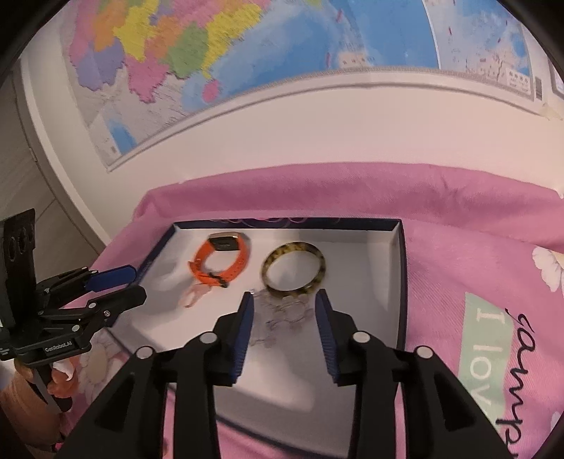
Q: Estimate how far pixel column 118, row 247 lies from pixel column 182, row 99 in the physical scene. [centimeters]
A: 34.9
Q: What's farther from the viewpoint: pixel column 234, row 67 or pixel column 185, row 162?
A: pixel column 185, row 162
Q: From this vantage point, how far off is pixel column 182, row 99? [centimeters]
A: 24.9
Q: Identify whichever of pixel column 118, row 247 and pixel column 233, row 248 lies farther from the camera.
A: pixel column 118, row 247
